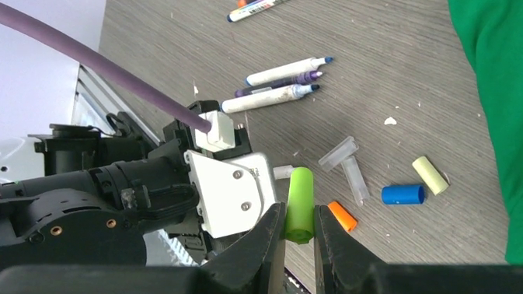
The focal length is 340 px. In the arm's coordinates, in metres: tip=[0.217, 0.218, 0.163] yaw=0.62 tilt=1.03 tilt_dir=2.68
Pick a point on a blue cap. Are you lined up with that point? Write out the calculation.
Blue cap: at (406, 194)
Spot straight below the gripper: (411, 192)
Error right in the picture: about -0.003 m
Error up in the picture: about -0.001 m
Picture right, in the arm's axes = (cos(yaw), sin(yaw)) = (cos(0.62), sin(0.62)) = (0.814, 0.581)
Picture up, in the arm's axes = (-sin(yaw), cos(yaw)) = (-0.581, 0.814)
Move = error right * picture right + error up * picture up = -0.003 * (0.814, 0.581) + (-0.001) * (-0.581, 0.814) = (-0.002, -0.003) m
Target = tip + move = (0.217, 0.218) + (-0.002, -0.003) = (0.215, 0.215) m
Length of the move = sqrt((-0.002)^2 + (-0.003)^2) = 0.004 m
Lined up (within 0.02 m)? 0.004 < 0.02, so yes
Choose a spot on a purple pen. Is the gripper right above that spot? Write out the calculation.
Purple pen: at (310, 76)
Spot straight below the gripper: (411, 192)
Error right in the picture: about -0.098 m
Error up in the picture: about 0.106 m
Picture right, in the arm's axes = (cos(yaw), sin(yaw)) = (cos(0.62), sin(0.62)) = (0.814, 0.581)
Picture up, in the arm's axes = (-sin(yaw), cos(yaw)) = (-0.581, 0.814)
Move = error right * picture right + error up * picture up = -0.098 * (0.814, 0.581) + 0.106 * (-0.581, 0.814) = (-0.141, 0.029) m
Target = tip + move = (0.217, 0.218) + (-0.141, 0.029) = (0.076, 0.247) m
Length of the move = sqrt((-0.141)^2 + 0.029^2) = 0.144 m
Lined up (within 0.02 m)? 0.144 >= 0.02, so no
